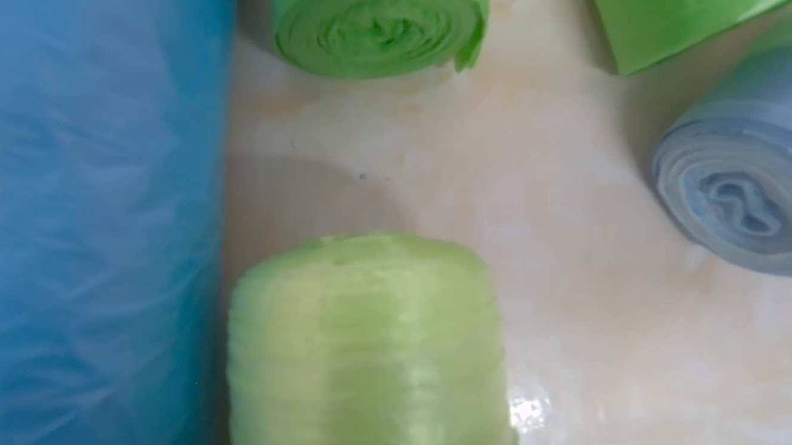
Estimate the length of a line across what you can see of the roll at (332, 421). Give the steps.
Physical size ≈ 4.5 cm
Endpoints: (230, 426), (510, 413)
Apparent size = √((510 - 230)² + (426 - 413)²) = 280 px
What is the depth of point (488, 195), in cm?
10.2
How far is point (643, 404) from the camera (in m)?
0.110
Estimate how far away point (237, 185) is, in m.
0.092
